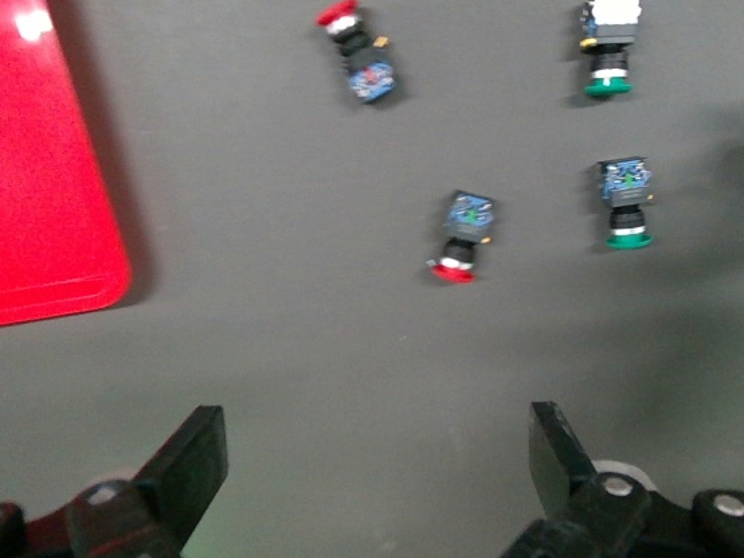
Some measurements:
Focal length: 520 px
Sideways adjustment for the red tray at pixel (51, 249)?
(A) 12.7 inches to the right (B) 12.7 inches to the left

B

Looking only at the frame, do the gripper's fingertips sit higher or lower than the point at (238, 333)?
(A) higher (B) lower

B

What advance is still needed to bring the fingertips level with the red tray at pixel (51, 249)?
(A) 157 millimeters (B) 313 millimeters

B

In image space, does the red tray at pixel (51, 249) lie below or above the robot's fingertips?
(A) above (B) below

A

